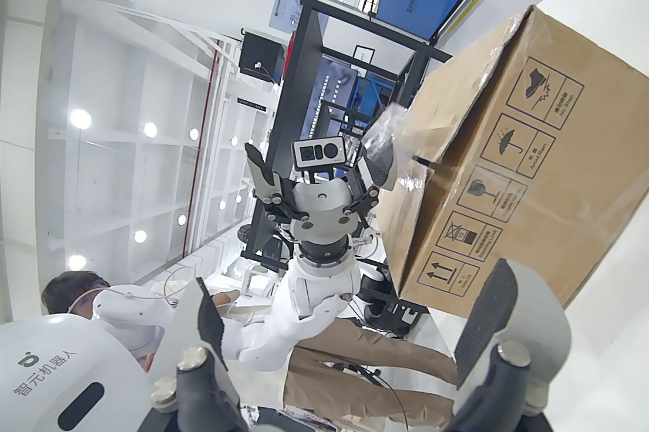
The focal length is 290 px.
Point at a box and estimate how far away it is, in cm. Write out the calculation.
Location: (542, 141)
Opposite edges: (428, 306), (594, 43)
Size in the image = √((594 - 428)² + (306 - 43)²) = 311 px
Real size ≈ 24.1 cm
Depth = focal length · real size / size in the image = 290 · 24.1 / 311 = 22.5 cm
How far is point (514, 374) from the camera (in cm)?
6.9
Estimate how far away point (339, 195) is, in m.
0.297
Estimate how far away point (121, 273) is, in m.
4.465
